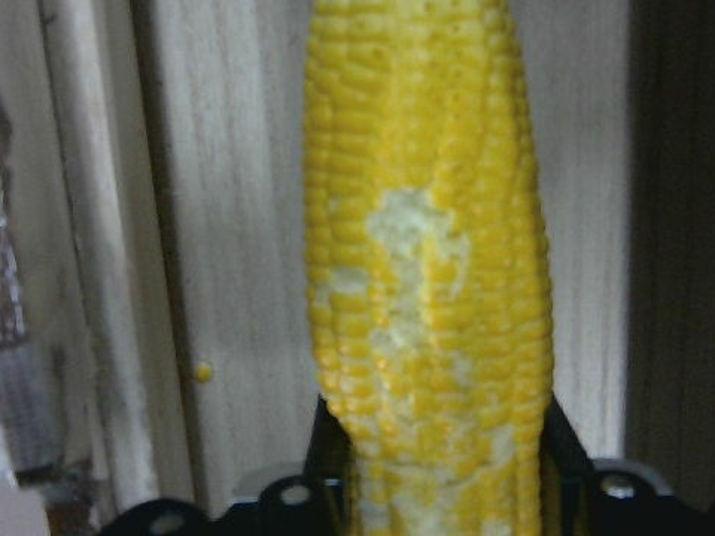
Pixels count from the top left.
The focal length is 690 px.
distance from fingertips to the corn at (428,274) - 6.0 centimeters
